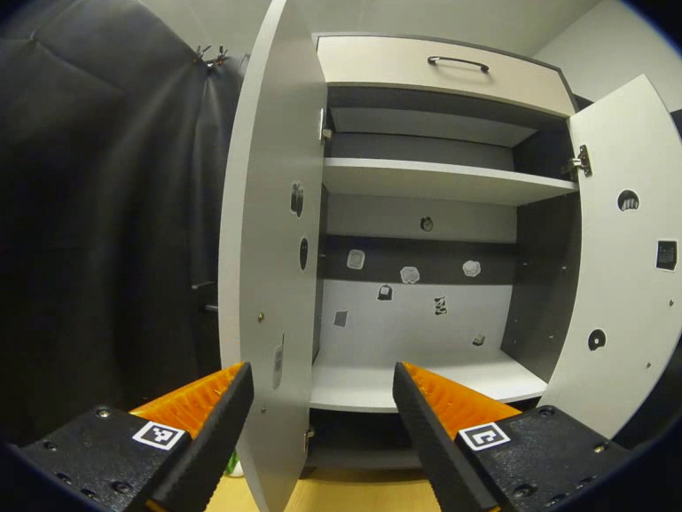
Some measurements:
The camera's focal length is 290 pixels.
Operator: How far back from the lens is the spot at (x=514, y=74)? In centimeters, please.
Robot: 36.0 centimeters.
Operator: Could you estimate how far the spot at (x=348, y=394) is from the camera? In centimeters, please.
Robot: 47.4 centimeters.
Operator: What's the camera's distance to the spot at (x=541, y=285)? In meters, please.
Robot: 0.495 meters.
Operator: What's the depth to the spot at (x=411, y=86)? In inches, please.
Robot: 15.2 inches.
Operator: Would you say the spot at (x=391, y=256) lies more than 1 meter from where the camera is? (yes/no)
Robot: No.
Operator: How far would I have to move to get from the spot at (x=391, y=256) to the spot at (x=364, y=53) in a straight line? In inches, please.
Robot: 18.3 inches.
